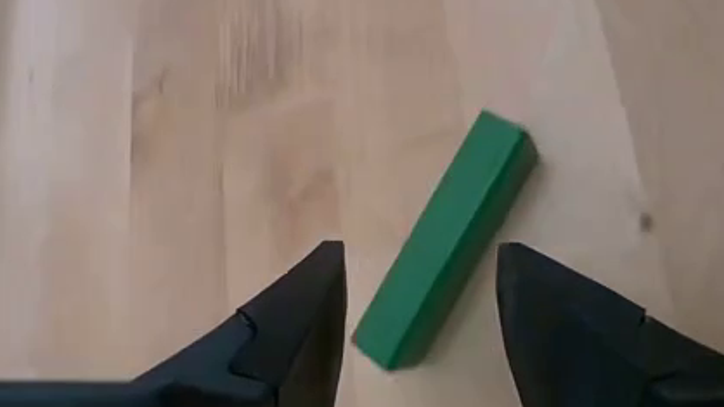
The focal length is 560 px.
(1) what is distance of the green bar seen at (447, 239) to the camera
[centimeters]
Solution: approximately 15.0 centimeters
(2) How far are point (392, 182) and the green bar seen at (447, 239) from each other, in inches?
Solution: approximately 1.6 inches
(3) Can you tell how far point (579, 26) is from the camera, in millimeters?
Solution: approximately 169 millimeters
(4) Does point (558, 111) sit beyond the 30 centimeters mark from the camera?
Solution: no
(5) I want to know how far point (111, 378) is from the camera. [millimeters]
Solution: approximately 222 millimeters
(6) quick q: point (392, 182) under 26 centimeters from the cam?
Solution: yes
